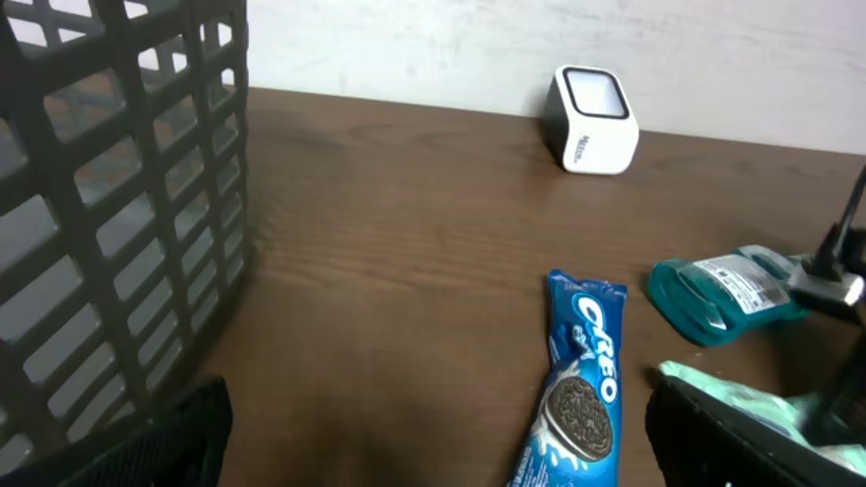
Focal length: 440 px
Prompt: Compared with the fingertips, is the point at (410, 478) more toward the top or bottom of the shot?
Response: bottom

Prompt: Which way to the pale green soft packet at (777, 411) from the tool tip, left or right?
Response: right

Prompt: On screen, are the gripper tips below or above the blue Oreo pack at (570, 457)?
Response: above

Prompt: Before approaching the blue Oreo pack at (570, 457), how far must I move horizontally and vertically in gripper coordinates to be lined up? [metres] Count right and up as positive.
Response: (0.072, -0.132)

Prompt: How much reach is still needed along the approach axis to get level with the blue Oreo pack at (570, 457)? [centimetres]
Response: 8.8

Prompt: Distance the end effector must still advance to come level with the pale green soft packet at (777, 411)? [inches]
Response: 5.2

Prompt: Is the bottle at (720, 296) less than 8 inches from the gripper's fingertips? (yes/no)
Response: no

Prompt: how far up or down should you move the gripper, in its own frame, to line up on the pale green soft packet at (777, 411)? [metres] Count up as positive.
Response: -0.146

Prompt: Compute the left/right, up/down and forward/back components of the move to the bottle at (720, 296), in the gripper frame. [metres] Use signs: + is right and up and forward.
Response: (0.218, -0.111, 0.212)

